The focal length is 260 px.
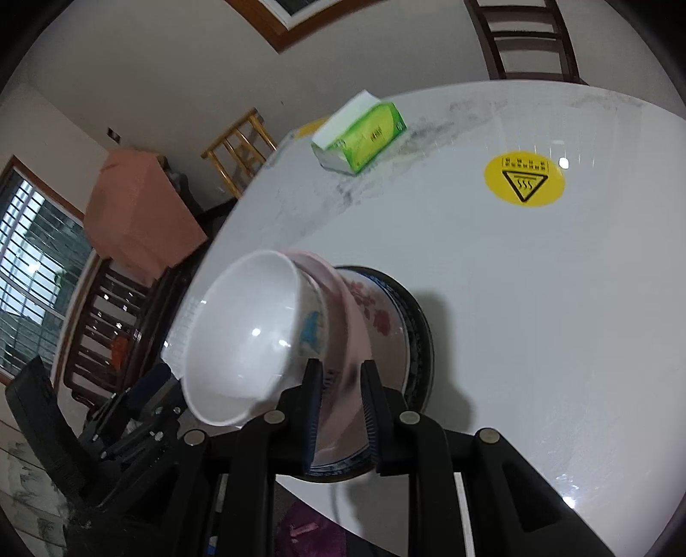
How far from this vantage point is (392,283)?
21.0cm

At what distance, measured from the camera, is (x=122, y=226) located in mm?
1484

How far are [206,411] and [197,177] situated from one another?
2396 mm

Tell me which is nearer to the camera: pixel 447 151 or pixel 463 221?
pixel 463 221

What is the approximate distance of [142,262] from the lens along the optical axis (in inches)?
70.46

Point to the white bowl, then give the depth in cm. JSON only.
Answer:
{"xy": [245, 334], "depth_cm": 19.2}

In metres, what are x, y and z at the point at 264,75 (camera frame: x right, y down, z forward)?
(-0.364, -1.092, 0.923)

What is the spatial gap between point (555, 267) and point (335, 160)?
1.109 feet

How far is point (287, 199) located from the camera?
459mm

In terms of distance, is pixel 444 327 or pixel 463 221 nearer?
pixel 444 327

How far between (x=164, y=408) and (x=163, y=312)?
2.255 m

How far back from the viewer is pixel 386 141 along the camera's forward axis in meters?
0.357

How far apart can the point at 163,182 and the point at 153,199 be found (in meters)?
0.161

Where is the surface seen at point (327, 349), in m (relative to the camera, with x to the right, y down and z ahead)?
(-0.005, 0.026, 0.126)

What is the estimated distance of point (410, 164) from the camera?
12.64 inches

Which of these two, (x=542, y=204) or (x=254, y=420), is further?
(x=542, y=204)

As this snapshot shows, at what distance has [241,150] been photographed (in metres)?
1.270

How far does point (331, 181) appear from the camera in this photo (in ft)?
1.321
